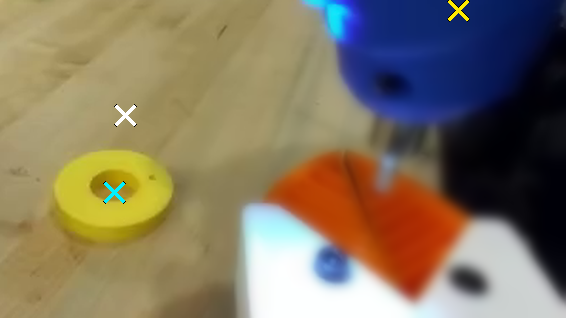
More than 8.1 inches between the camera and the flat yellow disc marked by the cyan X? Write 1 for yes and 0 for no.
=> 1
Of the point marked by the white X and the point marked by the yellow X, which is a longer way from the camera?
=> the point marked by the white X
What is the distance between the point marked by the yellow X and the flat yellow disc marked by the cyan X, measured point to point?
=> around 13.7 inches
